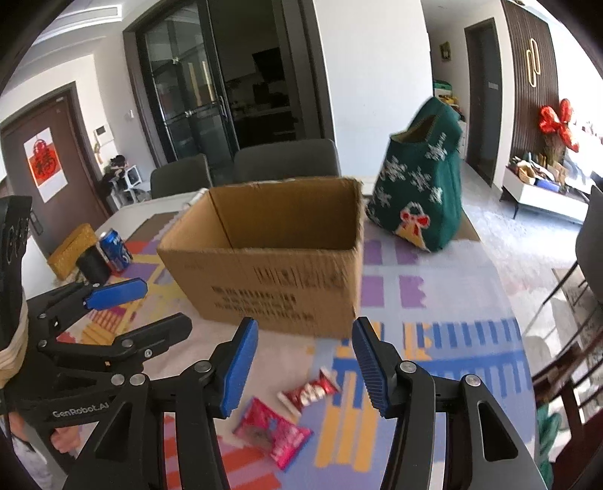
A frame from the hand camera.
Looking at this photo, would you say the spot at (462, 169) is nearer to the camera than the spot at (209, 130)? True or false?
False.
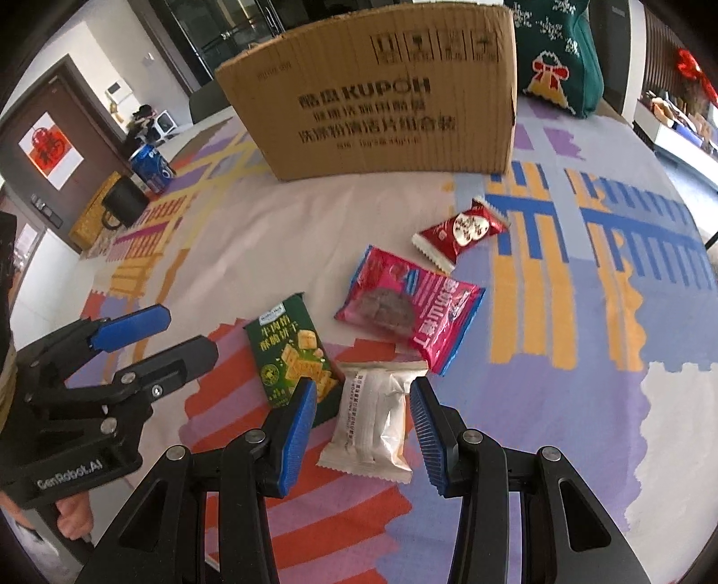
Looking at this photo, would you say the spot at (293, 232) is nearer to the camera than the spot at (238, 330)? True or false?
False.
